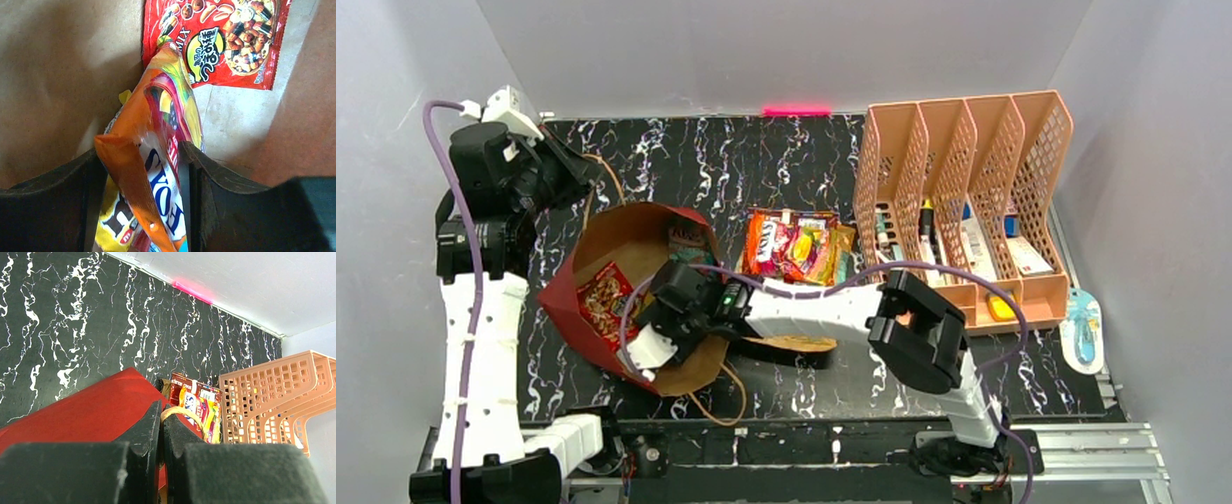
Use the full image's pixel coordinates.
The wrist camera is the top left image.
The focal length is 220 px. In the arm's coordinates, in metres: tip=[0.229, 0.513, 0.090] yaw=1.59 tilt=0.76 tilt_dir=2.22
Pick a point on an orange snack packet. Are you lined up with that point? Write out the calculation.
Orange snack packet: pixel (155, 173)
Spot straight below the gripper: (143, 143)
Gap right in the image ≈ -0.012 m, ignoring height (the point only appears right of the landing spot because of the viewpoint)
Gap up in the image ≈ -0.001 m
Image right, in the arm's axes = (cos(yaw), sin(yaw)) = (cos(1.59), sin(1.59)) = (-0.019, 1.000)
Image up, in the arm's axes = (-sin(yaw), cos(yaw)) = (-1.000, -0.019)
Move = gap right × image right + gap up × image up = -0.012 × (-0.019, 1.000) + (-0.001) × (-1.000, -0.019) = (0.001, -0.012) m
Target = tip + move = (0.229, 0.513) + (0.001, -0.012) = (0.230, 0.501) m
Length of the move = √(0.001² + (-0.012)²) = 0.012 m
Lined up (within 0.02 m)? 0.012 < 0.02, so yes
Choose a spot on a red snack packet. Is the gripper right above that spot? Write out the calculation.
Red snack packet: pixel (223, 27)
Spot straight below the gripper: (143, 143)
Gap right in the image ≈ 0.101 m
Gap up in the image ≈ 0.069 m
Image right, in the arm's axes = (cos(yaw), sin(yaw)) = (cos(1.59), sin(1.59)) = (-0.019, 1.000)
Image up, in the arm's axes = (-sin(yaw), cos(yaw)) = (-1.000, -0.019)
Move = gap right × image right + gap up × image up = 0.101 × (-0.019, 1.000) + 0.069 × (-1.000, -0.019) = (-0.071, 0.100) m
Target = tip + move = (0.229, 0.513) + (-0.071, 0.100) = (0.158, 0.613) m
Length of the move = √((-0.071)² + 0.100²) = 0.123 m
Lined up (within 0.02 m)? 0.123 ≥ 0.02, so no
